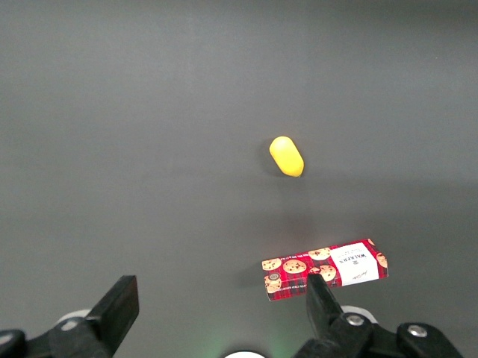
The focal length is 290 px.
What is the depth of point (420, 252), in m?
0.628
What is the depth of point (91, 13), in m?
0.512
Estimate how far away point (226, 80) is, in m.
0.540
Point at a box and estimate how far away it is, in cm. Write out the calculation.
Position in the image: (352, 262)
Opposite edges: (264, 281), (384, 256)
Span in pixels = √((384 − 264)² + (281 − 256)²) = 123 px
Physical span ≈ 25.4 cm
Depth = focal length × physical span ÷ span in pixels = 290 × 25.4 ÷ 123 = 59.9 cm
